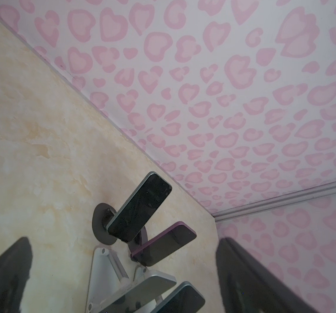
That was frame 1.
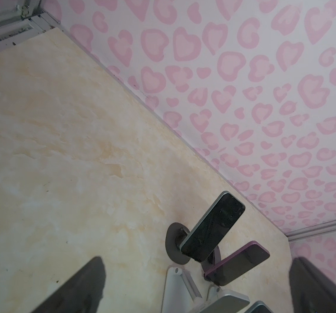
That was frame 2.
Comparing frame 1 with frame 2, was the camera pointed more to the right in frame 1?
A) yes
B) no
A
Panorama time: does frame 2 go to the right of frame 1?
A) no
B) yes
A
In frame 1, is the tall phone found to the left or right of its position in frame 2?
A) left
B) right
A
